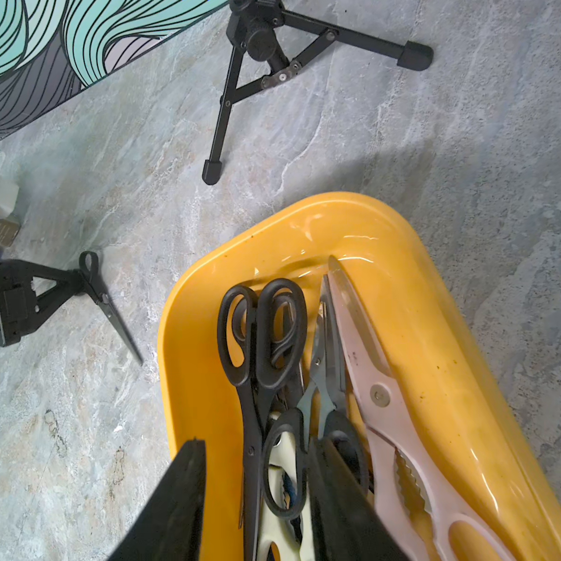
sideways offset the scissors at pixel (x=377, y=390) vs gripper
Give it in mm. Count right as positive.
Answer:
72
How far must the jaws travel forward to reach the level of the scissors at pixel (x=377, y=390)? Give it in mm.
Answer:
72
